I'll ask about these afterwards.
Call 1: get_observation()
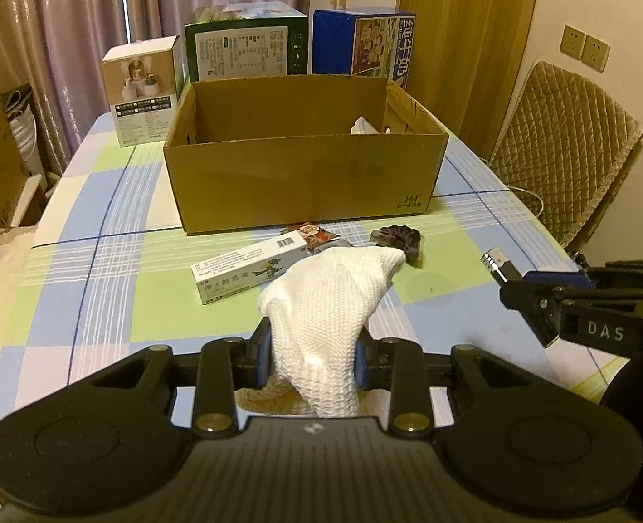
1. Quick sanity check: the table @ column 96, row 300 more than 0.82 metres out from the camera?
no
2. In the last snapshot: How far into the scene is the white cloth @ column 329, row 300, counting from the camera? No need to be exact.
It's about 0.14 metres away.
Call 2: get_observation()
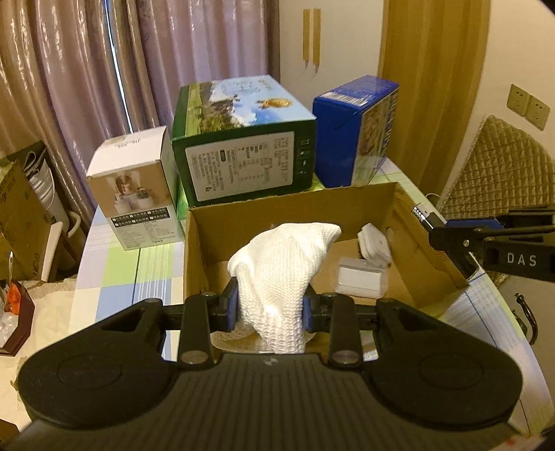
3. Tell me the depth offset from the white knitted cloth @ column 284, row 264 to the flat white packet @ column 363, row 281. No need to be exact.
By about 0.27 metres.
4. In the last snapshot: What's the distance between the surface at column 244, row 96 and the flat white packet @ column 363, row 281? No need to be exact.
The distance is about 0.38 metres.
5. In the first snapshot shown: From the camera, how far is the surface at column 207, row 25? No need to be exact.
That's 0.42 metres.
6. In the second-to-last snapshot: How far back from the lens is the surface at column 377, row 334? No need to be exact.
Roughly 0.34 metres from the viewpoint.
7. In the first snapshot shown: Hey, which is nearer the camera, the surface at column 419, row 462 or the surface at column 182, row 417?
The surface at column 419, row 462 is nearer.
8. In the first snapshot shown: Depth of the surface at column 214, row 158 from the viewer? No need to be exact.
Maybe 0.34 metres.
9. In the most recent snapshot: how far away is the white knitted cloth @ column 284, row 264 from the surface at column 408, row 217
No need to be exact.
I get 0.31 metres.
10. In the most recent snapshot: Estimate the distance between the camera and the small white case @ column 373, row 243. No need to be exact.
Its depth is about 0.40 metres.
